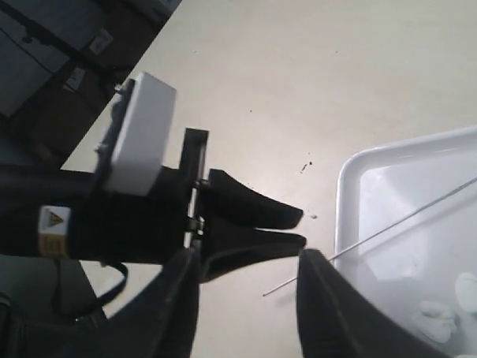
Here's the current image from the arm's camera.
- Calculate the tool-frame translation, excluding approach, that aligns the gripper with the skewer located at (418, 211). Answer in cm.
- right 14.4 centimeters, down 7.4 centimeters
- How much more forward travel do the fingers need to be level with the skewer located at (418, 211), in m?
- 0.195 meters
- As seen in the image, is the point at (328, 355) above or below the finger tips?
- below
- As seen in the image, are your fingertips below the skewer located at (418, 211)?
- yes
